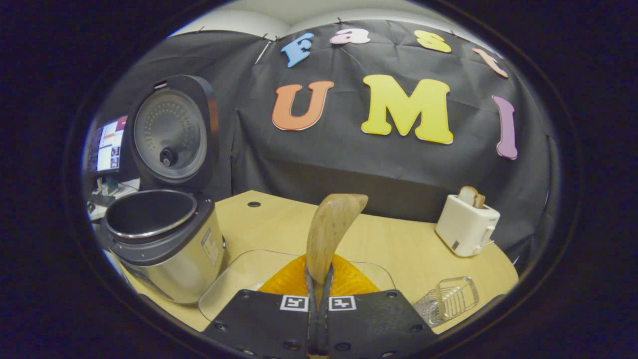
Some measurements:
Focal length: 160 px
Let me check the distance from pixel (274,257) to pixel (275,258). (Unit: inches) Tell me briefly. The straight-line distance between pixel (274,257) and pixel (275,258) is 0.2 inches.
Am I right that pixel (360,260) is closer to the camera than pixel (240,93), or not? yes
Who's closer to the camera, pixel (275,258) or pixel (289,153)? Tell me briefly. Measured from the camera, the closer of pixel (275,258) and pixel (289,153) is pixel (275,258).
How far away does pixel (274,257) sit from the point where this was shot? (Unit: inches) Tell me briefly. The z-distance from the camera to pixel (274,257) is 11.8 inches.
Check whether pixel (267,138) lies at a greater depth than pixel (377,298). yes
